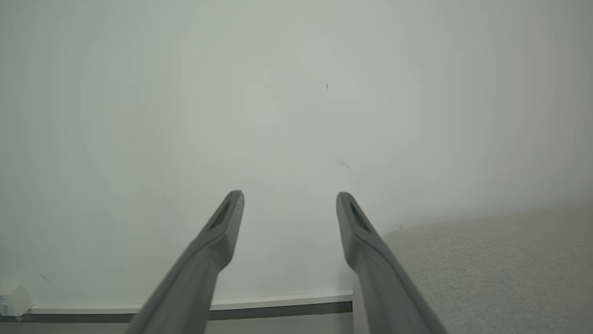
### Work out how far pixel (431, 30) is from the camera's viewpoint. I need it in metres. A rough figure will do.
It's about 0.42 metres away.

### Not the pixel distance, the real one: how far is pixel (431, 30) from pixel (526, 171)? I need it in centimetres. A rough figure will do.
Estimated: 38 centimetres.

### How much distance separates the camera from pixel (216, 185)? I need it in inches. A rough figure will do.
20 inches from the camera.

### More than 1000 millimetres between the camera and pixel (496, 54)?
no

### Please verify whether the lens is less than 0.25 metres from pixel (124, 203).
no

